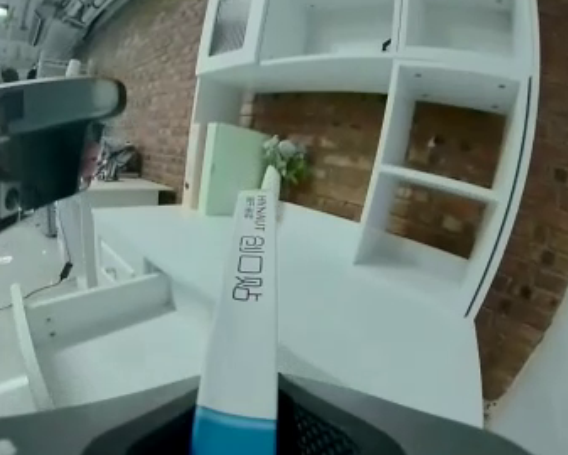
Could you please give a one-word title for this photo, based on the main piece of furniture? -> Desk
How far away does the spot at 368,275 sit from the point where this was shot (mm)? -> 585
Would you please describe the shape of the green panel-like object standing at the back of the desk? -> It is a flat, upright rectangle.
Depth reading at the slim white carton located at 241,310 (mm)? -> 96
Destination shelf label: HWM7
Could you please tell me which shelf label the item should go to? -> Shelf HWM7
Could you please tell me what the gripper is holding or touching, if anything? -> It appears to be holding a long, slim white item with dark lettering and a blue end.
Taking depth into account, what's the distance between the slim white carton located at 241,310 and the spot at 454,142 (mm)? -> 881
